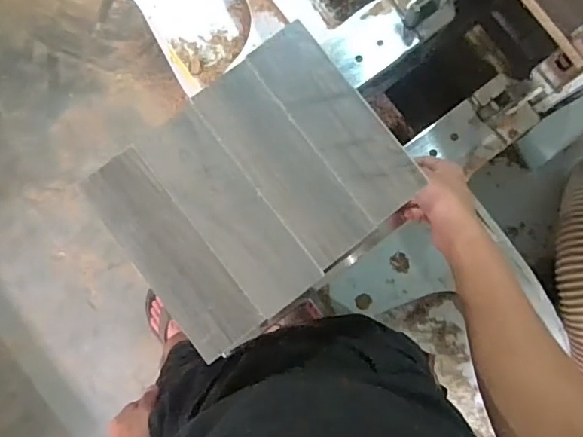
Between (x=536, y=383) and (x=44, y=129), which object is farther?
(x=44, y=129)

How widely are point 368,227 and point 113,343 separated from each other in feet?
3.759

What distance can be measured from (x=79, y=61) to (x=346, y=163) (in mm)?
1207

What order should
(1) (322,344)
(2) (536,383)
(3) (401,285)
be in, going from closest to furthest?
(2) (536,383) → (1) (322,344) → (3) (401,285)

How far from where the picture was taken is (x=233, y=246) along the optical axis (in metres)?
0.472

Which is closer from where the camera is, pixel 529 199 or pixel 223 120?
pixel 223 120

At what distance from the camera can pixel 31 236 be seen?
4.627 ft

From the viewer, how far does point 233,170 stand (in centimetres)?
47.8

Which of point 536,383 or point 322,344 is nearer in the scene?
point 536,383

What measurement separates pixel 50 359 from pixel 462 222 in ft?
4.148

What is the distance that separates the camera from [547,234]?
821mm

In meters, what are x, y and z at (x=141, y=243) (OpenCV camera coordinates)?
(-0.135, 0.023, 0.466)

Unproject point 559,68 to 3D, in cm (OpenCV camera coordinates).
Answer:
(32.2, -18.1, 62.5)

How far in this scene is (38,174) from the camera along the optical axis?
141.6 cm

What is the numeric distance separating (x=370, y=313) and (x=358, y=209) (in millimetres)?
372

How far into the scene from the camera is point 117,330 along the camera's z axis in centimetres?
142.9

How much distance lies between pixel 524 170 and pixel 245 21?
0.527 metres

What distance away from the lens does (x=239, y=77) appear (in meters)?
0.484

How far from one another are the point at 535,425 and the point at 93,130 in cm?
132.3

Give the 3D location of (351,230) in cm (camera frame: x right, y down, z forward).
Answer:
(5.6, 1.2, 48.2)

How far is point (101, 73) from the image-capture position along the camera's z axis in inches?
56.25

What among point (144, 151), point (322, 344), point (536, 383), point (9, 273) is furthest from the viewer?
point (9, 273)

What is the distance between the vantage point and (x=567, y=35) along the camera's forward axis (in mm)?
602
